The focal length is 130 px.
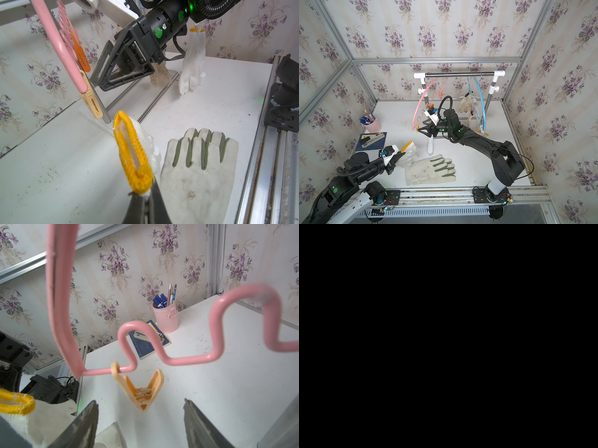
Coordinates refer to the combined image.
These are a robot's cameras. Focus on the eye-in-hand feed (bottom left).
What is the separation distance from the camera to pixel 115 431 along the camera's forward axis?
31.3cm

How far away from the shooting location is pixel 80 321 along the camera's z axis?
58.2 centimetres

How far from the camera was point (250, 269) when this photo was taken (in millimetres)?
515

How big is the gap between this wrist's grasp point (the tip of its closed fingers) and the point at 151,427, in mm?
266

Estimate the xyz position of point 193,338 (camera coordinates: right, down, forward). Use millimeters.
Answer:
(160, 9, 485)

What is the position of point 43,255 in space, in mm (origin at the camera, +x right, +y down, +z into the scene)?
(-366, -258, 402)

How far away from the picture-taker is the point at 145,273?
1.860ft

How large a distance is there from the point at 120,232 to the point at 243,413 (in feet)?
2.068

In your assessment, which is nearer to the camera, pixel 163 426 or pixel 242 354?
pixel 163 426

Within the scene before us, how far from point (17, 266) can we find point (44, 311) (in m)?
0.173

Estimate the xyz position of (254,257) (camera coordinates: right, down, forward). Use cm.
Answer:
(37.4, -26.5, 48.6)

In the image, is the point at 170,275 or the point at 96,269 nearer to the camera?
the point at 96,269

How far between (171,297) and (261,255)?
323 millimetres

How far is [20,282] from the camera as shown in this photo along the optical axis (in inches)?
17.18

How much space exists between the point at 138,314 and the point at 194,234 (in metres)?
0.405

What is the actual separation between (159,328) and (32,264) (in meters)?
0.522

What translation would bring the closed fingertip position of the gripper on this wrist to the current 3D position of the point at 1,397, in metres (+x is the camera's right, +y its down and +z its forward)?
(-0.138, 0.007, 0.016)

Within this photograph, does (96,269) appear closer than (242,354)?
No

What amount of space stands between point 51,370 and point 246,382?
755 mm

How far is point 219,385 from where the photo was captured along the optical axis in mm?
344

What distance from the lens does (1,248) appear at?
37.6 centimetres

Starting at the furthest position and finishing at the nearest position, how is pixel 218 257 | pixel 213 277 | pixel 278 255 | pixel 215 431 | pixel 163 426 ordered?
pixel 213 277, pixel 218 257, pixel 278 255, pixel 163 426, pixel 215 431

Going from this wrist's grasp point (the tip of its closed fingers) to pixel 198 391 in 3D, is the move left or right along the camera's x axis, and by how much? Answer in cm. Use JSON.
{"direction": "right", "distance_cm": 13.6}

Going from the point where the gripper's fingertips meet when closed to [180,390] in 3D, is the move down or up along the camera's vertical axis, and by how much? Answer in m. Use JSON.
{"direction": "down", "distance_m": 0.091}

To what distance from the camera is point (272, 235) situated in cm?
41.8

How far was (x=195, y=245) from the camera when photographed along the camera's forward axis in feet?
1.885

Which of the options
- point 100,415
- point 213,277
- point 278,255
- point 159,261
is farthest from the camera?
point 213,277
